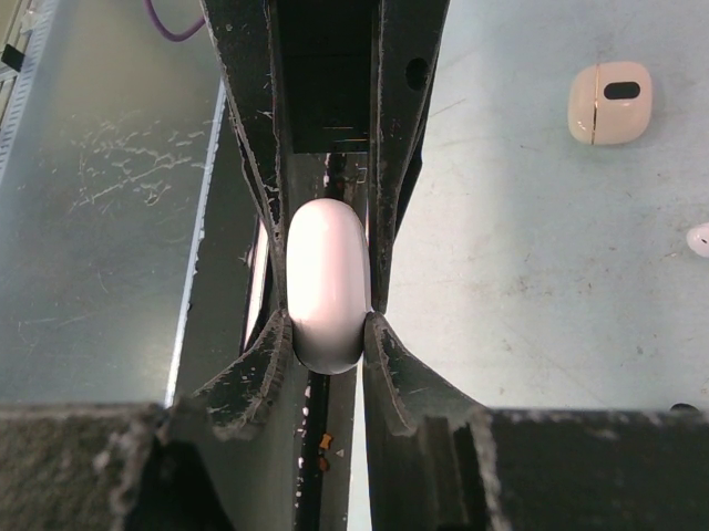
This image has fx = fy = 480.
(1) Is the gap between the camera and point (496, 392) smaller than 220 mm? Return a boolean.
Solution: False
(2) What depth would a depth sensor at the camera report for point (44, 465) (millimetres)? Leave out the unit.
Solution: 32
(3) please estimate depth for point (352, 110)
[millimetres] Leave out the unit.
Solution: 189
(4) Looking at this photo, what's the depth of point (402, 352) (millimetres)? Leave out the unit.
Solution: 109
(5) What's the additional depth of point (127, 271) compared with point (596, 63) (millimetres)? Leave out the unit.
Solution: 109
